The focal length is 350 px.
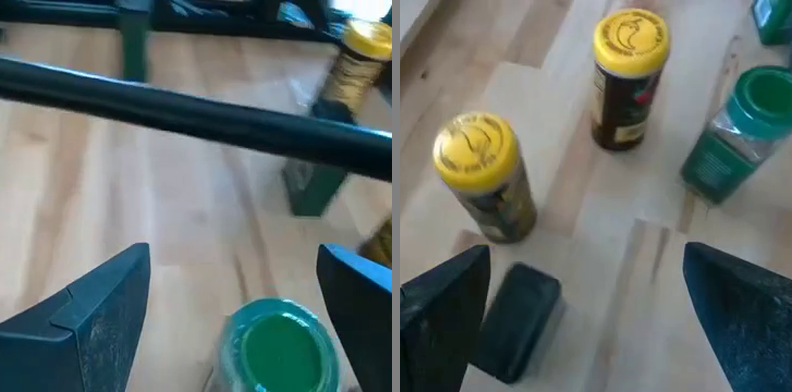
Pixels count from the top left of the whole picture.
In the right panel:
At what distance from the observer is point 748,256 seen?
28.5 cm

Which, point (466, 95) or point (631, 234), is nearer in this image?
point (631, 234)

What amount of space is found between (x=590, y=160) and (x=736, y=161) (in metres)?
0.123

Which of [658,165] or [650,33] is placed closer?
[650,33]

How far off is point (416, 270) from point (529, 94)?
19.4 centimetres

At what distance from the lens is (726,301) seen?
8.8 cm

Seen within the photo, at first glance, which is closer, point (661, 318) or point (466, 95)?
point (661, 318)

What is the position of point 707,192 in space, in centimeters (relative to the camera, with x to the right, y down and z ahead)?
(8.4, -0.3, 28.5)

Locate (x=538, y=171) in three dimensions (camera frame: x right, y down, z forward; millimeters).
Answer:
(-51, -22, 307)

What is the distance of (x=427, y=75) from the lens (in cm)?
34.9

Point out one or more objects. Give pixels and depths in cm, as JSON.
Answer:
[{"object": "black tin", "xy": [516, 320], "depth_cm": 17.9}]

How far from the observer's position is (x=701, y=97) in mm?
349

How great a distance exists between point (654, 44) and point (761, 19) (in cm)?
21.1

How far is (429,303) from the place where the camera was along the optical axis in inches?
2.57

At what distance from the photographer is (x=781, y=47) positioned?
37.9cm

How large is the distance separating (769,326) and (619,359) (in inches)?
7.77

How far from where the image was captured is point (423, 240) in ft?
0.905

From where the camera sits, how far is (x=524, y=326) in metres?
0.178
